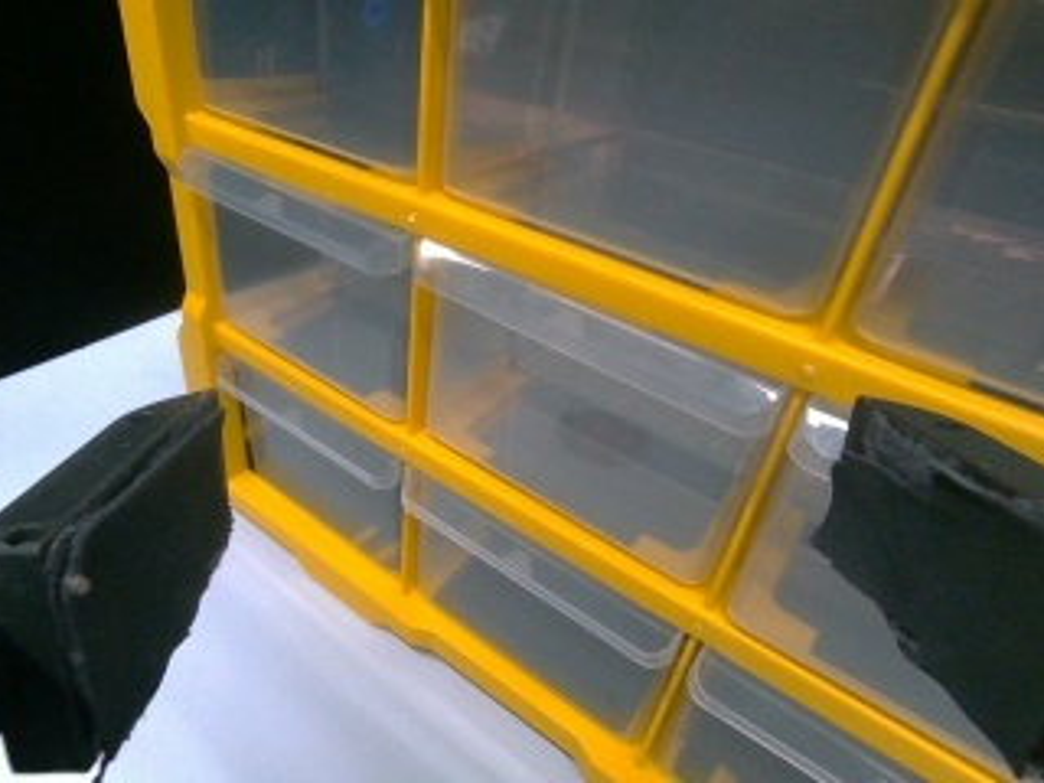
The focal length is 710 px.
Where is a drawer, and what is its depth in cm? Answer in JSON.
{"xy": [608, 415], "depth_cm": 21.2}
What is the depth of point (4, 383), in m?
0.478
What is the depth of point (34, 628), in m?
0.063
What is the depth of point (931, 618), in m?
0.079
